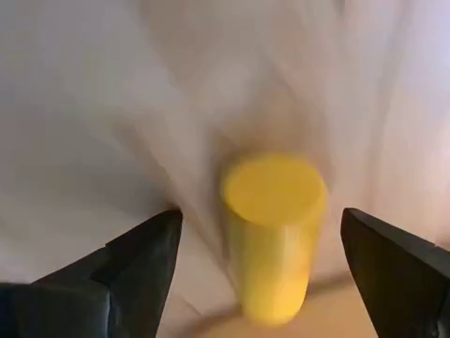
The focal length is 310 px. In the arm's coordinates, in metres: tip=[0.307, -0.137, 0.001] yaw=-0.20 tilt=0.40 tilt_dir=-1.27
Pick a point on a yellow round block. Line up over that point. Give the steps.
Yellow round block: pixel (272, 238)
Where the gripper would land: (258, 222)
Error right in the picture: about 0.000 m
Error up in the picture: about 0.011 m, after correcting for the viewing angle (in raw pixels, the point is below the landing spot)
Picture right, in the arm's axes = (cos(yaw), sin(yaw)) = (cos(-0.20), sin(-0.20)) = (0.980, -0.199)
Picture up, in the arm's axes = (-sin(yaw), cos(yaw)) = (0.199, 0.980)
Move = error right * picture right + error up * picture up = 0.000 * (0.980, -0.199) + 0.011 * (0.199, 0.980) = (0.002, 0.011) m
Target = tip + move = (0.307, -0.137) + (0.002, 0.011) = (0.309, -0.126) m
Length of the move = sqrt(0.002^2 + 0.011^2) = 0.011 m
Already lined up (within 0.02 m)? 0.011 < 0.02, so yes
